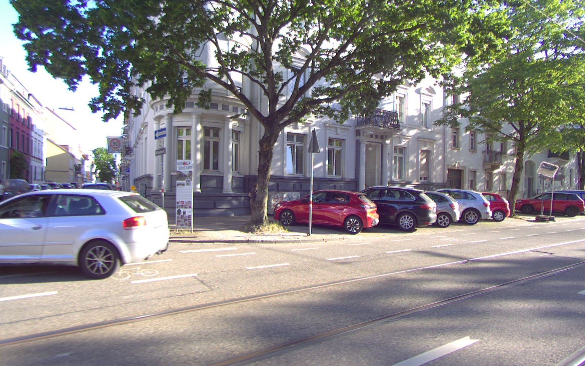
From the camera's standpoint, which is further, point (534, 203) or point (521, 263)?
point (534, 203)

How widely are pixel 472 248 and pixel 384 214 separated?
4.97 m

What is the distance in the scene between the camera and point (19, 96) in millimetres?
38681

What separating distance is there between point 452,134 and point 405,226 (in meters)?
17.1

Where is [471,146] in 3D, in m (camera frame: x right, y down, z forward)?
(14.63, -2.89, 28.24)

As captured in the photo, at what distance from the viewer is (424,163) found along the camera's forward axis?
24.8 m

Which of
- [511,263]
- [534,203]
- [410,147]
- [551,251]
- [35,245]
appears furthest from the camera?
[534,203]

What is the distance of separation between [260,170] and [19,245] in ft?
23.4

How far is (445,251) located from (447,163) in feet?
65.3

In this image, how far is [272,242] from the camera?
29.8ft

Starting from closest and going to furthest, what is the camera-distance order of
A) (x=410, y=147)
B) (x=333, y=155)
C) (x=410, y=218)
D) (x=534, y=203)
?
1. (x=410, y=218)
2. (x=333, y=155)
3. (x=410, y=147)
4. (x=534, y=203)

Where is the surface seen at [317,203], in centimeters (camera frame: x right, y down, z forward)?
(91, 73, 1233)

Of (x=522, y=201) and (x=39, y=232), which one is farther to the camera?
(x=522, y=201)

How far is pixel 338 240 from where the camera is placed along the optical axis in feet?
31.8

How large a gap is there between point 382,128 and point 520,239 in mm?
11938

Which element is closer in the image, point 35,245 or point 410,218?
point 35,245

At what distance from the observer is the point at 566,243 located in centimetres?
973

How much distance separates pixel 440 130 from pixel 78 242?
83.4 ft

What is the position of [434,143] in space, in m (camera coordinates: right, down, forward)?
(10.48, -2.77, 25.29)

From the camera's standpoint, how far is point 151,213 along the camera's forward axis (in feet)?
18.9

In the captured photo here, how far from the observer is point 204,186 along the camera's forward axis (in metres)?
15.5

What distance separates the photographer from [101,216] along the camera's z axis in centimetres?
540

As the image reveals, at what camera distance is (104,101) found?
1106cm
